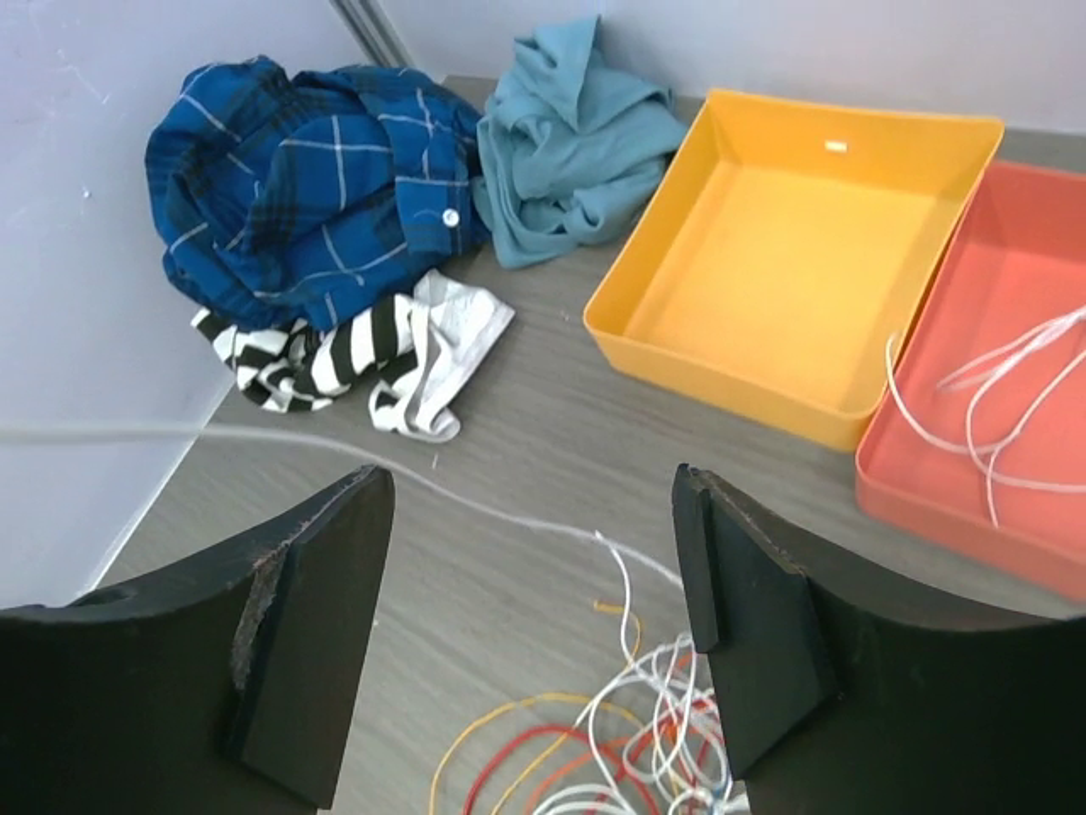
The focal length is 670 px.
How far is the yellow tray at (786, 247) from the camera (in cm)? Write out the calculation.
True span ≈ 20.3 cm
Opposite edges: (710, 401), (846, 108)
Span in the image = √((846 - 710)² + (401 - 108)²) = 323 px
Distance from the camera = focal length · true span / span in the image = 670 · 20.3 / 323 = 42.1 cm
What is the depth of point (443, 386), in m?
0.481
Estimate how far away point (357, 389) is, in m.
0.547
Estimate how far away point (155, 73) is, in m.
0.535
